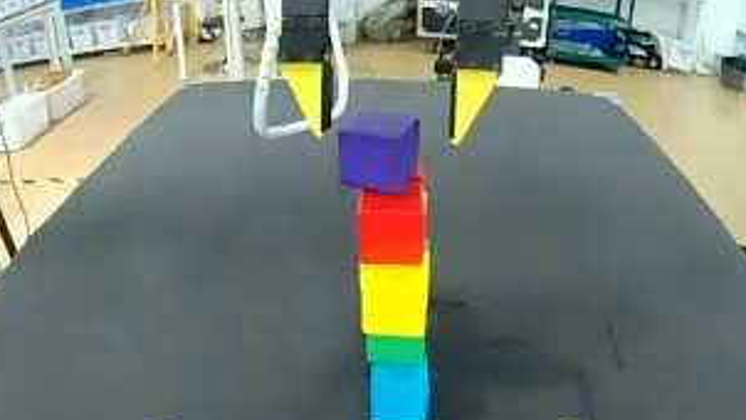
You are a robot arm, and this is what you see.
Sliding the red cube seen at (x=389, y=218) over to the yellow cube seen at (x=396, y=292) would move it in the image in this vertical direction: down.
The red cube seen at (x=389, y=218) is the target; the vertical direction the purple cube seen at (x=379, y=144) needs to travel in the image is down.
